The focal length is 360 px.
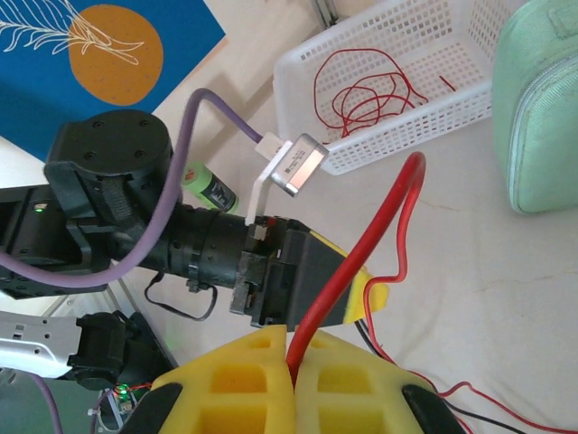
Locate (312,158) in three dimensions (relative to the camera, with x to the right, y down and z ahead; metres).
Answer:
(0.018, -0.041, 0.251)

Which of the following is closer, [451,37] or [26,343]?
[26,343]

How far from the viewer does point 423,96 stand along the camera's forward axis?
0.566 meters

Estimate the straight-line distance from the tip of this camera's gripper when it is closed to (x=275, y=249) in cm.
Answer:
14.8

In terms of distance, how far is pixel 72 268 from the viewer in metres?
0.236

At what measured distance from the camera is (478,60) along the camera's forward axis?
0.550 m

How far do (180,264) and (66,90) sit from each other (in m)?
0.510

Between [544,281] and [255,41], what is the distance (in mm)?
686

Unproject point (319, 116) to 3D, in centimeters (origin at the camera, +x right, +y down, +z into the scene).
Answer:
(5.9, -18.4, 65.0)

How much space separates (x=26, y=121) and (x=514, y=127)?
0.682 m

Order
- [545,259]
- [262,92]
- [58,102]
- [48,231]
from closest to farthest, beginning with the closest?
[48,231] < [545,259] < [58,102] < [262,92]

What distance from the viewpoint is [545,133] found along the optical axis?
11.57 inches

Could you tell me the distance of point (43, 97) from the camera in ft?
1.881

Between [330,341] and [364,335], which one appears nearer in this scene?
[330,341]

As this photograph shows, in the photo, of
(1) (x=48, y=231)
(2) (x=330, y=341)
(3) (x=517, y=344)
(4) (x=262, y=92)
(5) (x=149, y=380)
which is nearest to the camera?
(2) (x=330, y=341)

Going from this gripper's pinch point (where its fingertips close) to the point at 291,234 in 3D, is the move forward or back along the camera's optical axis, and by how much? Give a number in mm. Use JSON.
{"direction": "forward", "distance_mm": 116}

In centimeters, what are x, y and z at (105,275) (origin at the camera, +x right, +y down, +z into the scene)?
(-11.1, 3.6, 21.6)

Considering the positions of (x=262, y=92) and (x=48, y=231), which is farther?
(x=262, y=92)

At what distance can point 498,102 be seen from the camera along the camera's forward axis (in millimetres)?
341

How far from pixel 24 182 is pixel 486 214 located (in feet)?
2.385

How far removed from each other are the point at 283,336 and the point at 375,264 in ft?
1.340

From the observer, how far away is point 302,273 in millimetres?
207

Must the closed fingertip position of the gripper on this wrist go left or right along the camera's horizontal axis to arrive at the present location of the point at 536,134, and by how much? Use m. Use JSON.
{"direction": "right", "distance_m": 0.208}

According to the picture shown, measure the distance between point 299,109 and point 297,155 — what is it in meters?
0.375

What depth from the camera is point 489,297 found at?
39.3cm

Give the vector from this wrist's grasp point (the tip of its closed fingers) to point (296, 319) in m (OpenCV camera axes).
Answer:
(0.004, 0.026, 0.114)

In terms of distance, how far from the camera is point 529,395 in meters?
0.339
